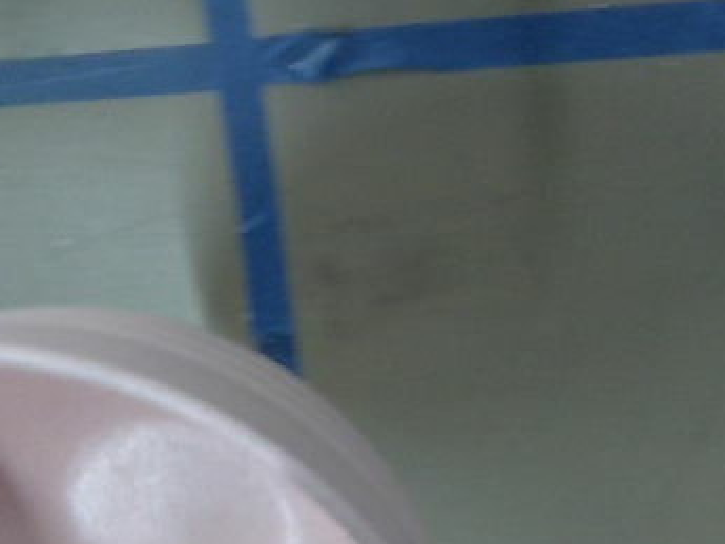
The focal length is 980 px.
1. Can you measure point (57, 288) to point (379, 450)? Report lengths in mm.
85 millimeters
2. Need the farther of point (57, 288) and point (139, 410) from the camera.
point (57, 288)
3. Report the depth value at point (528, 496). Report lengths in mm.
229 millimeters
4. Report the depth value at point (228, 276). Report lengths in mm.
224 millimeters
